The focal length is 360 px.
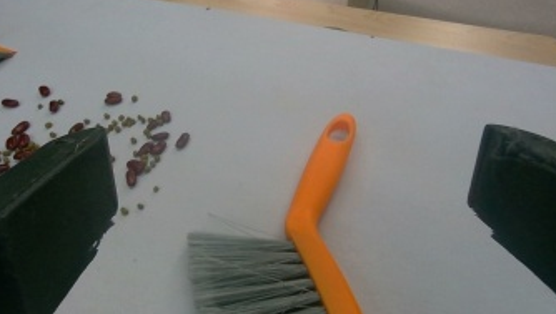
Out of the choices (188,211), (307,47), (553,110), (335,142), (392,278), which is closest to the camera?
(392,278)

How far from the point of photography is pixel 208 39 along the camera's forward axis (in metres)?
0.39

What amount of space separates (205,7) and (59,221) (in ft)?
1.39

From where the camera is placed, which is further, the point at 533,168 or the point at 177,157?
the point at 177,157

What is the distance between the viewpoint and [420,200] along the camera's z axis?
0.794 ft

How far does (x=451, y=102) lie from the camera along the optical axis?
0.31 metres

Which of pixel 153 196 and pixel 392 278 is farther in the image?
pixel 153 196

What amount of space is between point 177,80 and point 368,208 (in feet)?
0.69

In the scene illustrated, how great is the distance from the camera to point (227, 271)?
200 mm

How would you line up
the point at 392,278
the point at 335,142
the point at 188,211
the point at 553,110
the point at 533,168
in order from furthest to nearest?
the point at 553,110 → the point at 335,142 → the point at 188,211 → the point at 392,278 → the point at 533,168

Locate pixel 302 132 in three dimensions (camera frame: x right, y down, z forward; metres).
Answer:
(0.019, -0.020, 0.288)

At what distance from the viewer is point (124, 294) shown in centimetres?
20.1

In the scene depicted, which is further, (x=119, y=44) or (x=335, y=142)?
(x=119, y=44)

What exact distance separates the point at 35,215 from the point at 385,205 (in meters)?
0.21

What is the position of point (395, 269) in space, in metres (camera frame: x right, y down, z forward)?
(0.066, 0.064, 0.210)

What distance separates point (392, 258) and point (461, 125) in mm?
138

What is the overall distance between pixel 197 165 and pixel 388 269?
0.479 feet

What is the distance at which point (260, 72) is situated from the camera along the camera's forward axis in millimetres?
345

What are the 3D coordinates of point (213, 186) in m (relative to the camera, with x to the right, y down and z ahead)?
(-0.045, 0.021, 0.252)

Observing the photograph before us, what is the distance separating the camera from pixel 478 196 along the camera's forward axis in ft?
0.28

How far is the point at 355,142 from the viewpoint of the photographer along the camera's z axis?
0.916ft

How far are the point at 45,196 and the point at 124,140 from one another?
238mm

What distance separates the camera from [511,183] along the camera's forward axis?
0.08m
